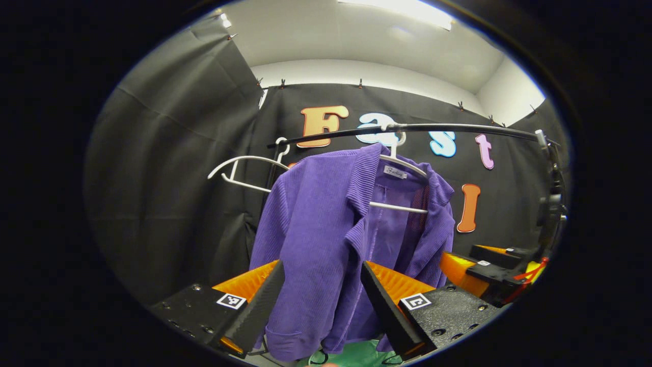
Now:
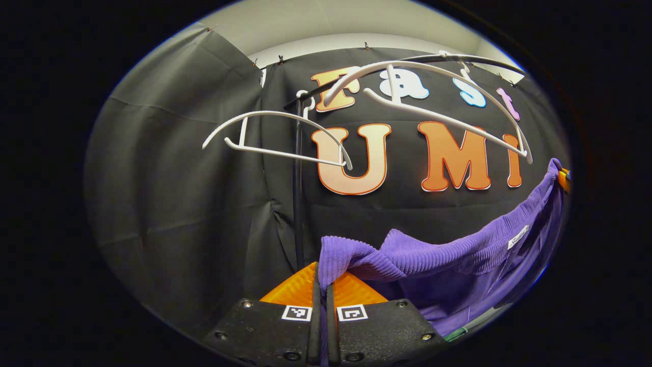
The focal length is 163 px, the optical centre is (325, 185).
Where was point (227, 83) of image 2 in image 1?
[230, 102]
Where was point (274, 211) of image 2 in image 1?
[246, 222]
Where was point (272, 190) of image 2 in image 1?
[248, 204]
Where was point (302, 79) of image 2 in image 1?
[294, 109]
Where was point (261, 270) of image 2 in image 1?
[225, 267]
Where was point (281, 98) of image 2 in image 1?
[272, 124]
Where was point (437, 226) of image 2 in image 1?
hidden
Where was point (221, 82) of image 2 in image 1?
[226, 101]
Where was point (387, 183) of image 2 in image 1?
hidden
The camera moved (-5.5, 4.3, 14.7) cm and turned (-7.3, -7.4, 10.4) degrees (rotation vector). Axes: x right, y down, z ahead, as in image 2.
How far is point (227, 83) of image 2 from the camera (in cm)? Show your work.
Same point in image 1: (230, 102)
Lens distortion: too large to triangulate
Depth by eye ≈ 49.7 cm
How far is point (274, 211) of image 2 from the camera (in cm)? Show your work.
Same point in image 1: (246, 222)
Lens distortion: too large to triangulate
Depth by eye ≈ 73.7 cm
